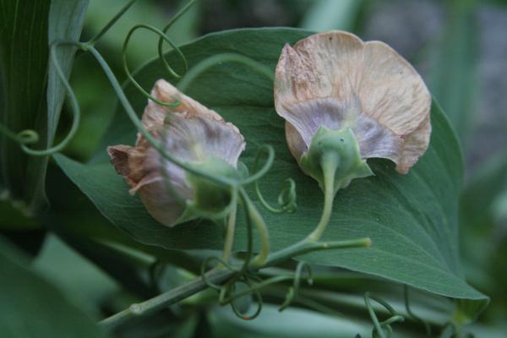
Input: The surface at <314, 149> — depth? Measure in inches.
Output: It's about 7.3 inches away.
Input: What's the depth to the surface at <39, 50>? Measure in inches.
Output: The camera is 7.6 inches from the surface at <39, 50>.
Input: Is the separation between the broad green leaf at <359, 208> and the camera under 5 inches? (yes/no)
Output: No.
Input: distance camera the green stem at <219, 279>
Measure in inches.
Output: Roughly 6.9 inches.
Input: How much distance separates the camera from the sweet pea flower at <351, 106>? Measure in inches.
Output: Roughly 7.5 inches.
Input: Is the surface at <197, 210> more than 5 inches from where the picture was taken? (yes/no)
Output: Yes.
